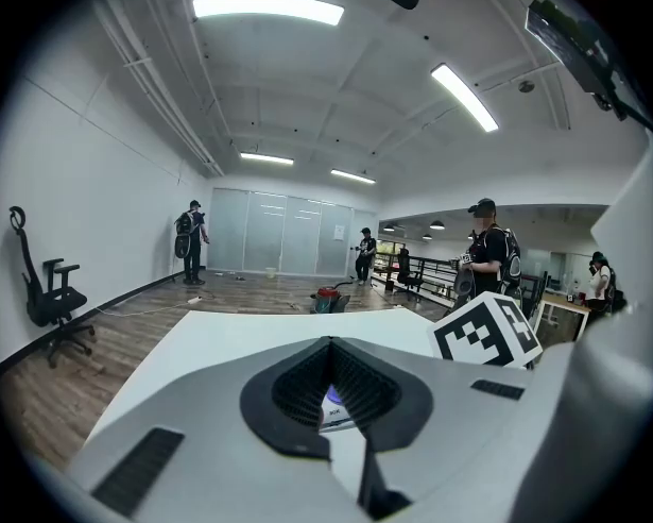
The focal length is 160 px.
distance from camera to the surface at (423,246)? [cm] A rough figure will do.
597
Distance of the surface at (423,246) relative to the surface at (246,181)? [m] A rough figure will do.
6.72
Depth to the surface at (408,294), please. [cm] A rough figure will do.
370
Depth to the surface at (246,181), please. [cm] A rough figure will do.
401
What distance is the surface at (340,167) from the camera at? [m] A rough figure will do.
4.55
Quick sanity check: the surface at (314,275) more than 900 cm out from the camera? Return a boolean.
false
